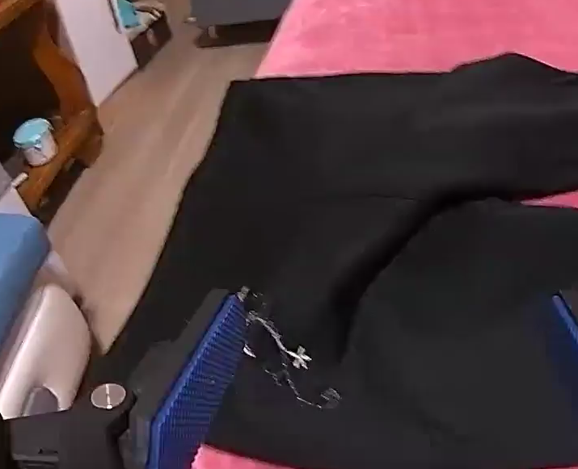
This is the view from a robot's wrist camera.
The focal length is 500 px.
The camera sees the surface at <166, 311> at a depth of 371 millimetres.
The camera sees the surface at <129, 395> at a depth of 85 millimetres.
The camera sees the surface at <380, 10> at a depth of 664 millimetres.
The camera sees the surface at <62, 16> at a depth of 1232 millimetres.
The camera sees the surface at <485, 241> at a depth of 332 millimetres.
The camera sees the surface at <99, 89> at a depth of 1457 millimetres.
